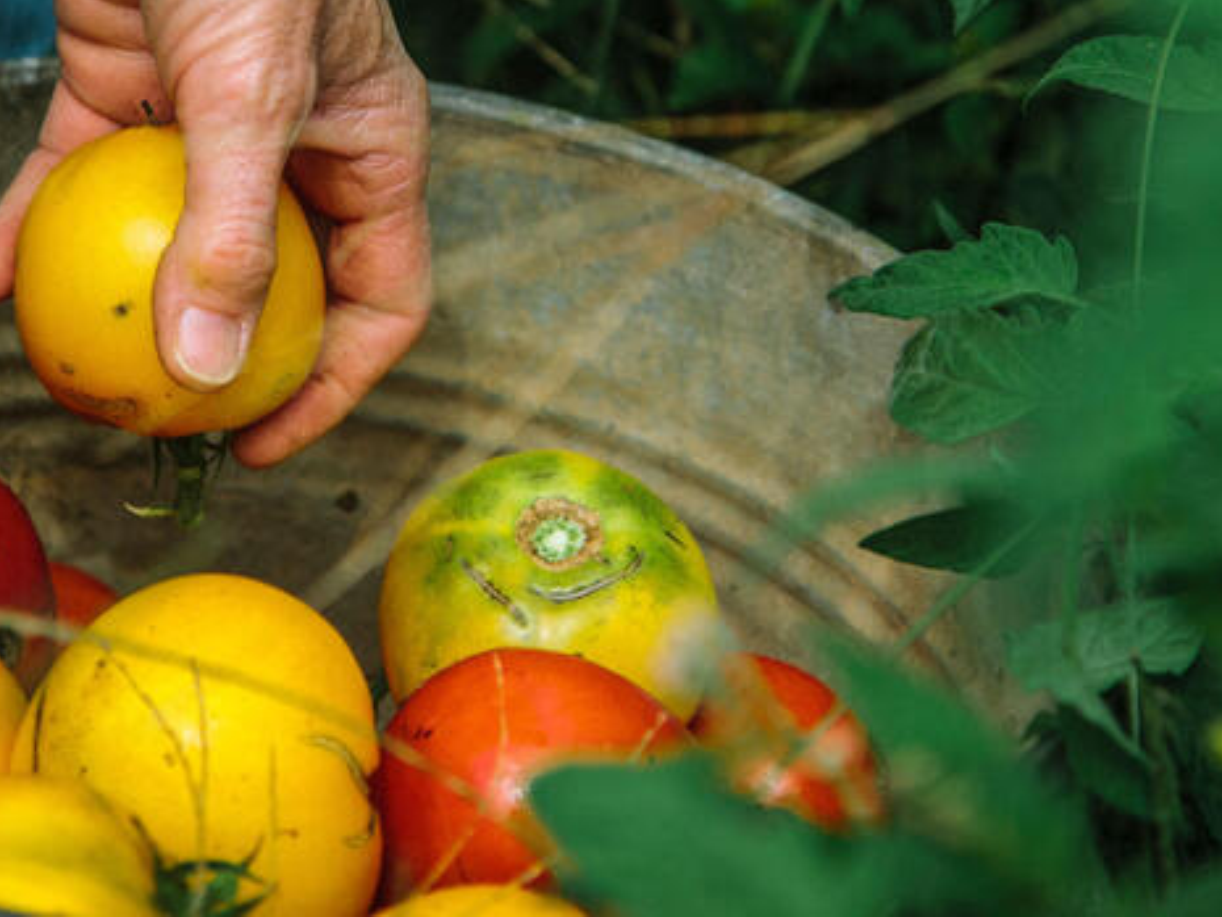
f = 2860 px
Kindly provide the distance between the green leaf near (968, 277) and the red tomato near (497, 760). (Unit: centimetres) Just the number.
15
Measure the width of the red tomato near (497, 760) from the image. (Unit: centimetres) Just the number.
7
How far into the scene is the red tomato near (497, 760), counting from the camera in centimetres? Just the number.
65
